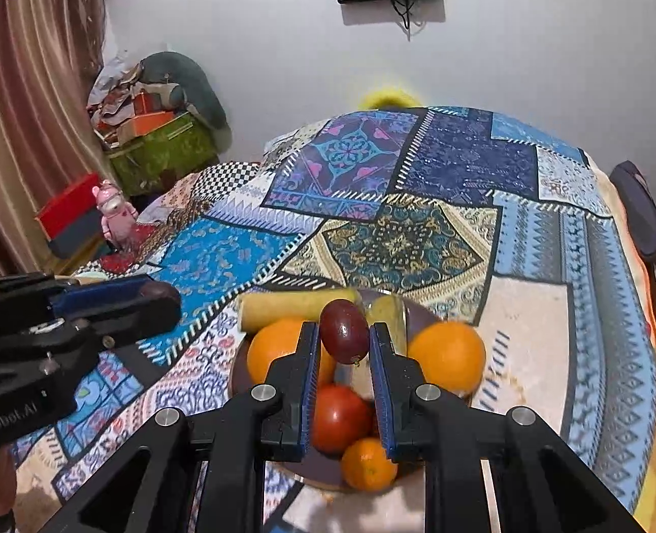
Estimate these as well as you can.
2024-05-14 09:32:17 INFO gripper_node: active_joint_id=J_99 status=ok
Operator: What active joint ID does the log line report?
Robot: J_99
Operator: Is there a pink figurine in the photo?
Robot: Yes, there is.
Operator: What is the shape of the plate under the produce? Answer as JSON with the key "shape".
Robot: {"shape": "round"}
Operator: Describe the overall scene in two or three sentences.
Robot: A black gripper reaches over a bed or similar surface covered with a colourful patchwork cloth, holding a dark red, grape-like item above a plate of produce. A pink figurine and a pile of assorted items sit near a curtain on the left. A plain pale wall is behind.
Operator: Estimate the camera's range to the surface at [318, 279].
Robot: 343 millimeters
